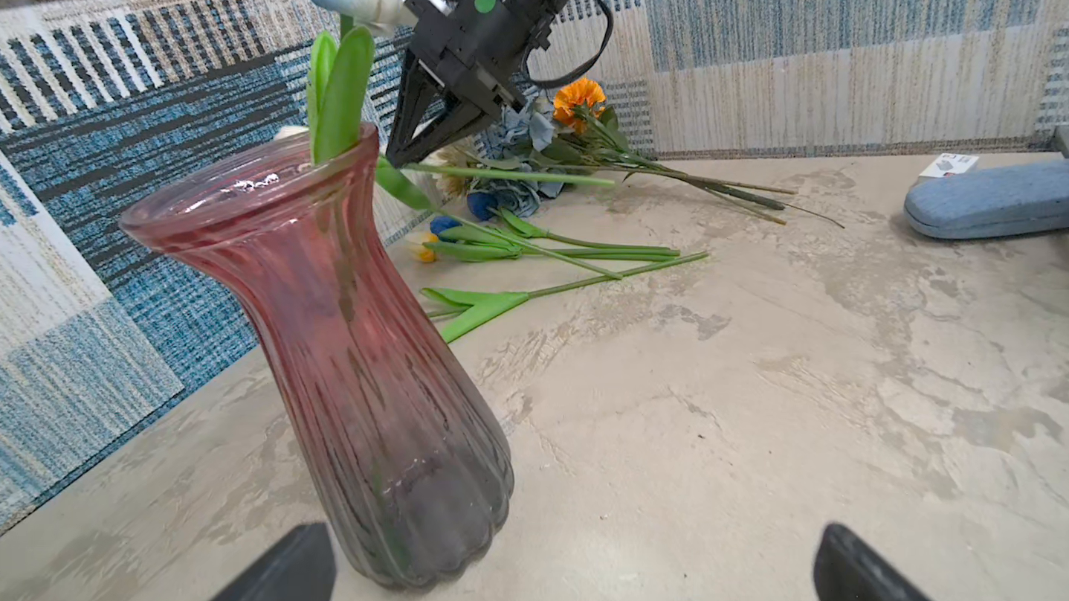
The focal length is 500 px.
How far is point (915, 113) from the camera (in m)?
0.574
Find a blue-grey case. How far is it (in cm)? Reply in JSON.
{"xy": [1033, 197], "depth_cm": 37.8}
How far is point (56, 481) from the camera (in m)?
0.446
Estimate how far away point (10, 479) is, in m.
0.423
